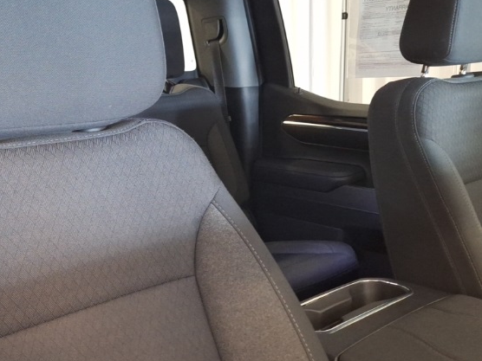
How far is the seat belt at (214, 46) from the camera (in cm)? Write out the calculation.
Endpoints: (219, 16), (228, 123)
Actual size ≈ 35.3 cm
Size in the image = √((228 - 219)² + (123 - 16)²) = 107 px
Focal length ≈ 590 px
Depth = focal length × actual size / size in the image = 590 × 35.3 / 107 = 194.6 cm
